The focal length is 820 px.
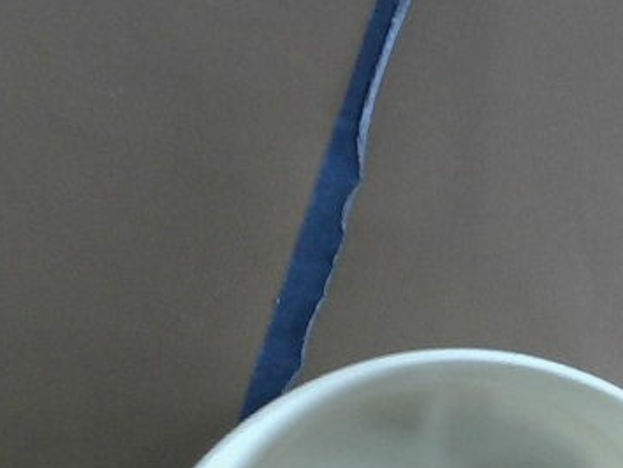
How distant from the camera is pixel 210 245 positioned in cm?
19.0

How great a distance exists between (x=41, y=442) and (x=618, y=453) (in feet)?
0.412

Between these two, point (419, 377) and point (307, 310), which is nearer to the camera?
point (419, 377)

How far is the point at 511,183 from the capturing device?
185mm

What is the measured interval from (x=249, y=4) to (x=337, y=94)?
0.029 m

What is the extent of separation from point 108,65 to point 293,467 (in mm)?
100

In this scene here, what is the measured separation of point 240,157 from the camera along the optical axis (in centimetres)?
19.1

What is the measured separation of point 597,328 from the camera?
0.594ft

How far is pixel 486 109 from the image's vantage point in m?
0.186

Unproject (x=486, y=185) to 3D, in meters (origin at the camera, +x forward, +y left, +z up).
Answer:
(0.185, -0.040, 0.011)

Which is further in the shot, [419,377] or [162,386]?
[162,386]

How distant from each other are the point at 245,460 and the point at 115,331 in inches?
1.82

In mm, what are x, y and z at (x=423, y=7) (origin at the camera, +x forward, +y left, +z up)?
(189, -26, 53)

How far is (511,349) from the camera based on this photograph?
0.183 m

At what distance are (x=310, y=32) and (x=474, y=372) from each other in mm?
87

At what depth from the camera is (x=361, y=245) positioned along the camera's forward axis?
18.7 centimetres

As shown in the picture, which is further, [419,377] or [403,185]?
[403,185]

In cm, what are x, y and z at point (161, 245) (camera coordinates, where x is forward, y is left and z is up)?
(19.1, 3.4, -0.3)

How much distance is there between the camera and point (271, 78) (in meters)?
0.192

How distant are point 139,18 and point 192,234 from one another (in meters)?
0.052

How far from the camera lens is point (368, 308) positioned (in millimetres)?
186
